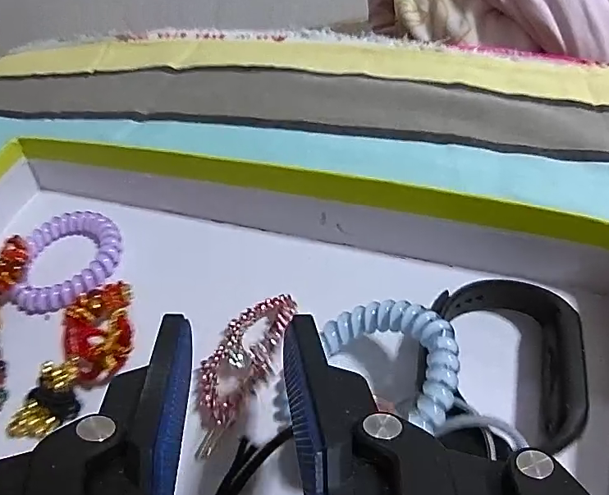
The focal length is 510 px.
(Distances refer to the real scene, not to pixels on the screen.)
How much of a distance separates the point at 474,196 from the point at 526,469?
11.1cm

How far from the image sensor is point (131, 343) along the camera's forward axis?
0.171 m

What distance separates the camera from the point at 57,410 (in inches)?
5.68

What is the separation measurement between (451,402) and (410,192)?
76 mm

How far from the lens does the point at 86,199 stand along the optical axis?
0.227 m

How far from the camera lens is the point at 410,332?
147 mm

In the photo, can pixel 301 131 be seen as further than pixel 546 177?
Yes

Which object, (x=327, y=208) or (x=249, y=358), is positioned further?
(x=327, y=208)

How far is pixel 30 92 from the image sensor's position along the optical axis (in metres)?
0.313

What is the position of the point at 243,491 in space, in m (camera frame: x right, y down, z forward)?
(-0.016, 0.073, 0.137)

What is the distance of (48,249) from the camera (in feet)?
0.674

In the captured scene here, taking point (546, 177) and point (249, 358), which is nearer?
point (249, 358)

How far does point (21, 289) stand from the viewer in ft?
0.604

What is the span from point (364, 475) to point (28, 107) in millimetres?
325

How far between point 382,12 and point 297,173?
0.525 m

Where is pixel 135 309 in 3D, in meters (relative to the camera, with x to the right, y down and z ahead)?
(-0.064, 0.024, 0.184)

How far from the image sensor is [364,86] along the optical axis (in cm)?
27.1

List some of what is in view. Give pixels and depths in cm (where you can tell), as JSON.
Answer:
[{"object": "black band", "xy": [558, 352]}, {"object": "pink rhinestone hair clip", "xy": [238, 373], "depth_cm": 16.3}, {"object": "blue coil tie", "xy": [431, 352]}]
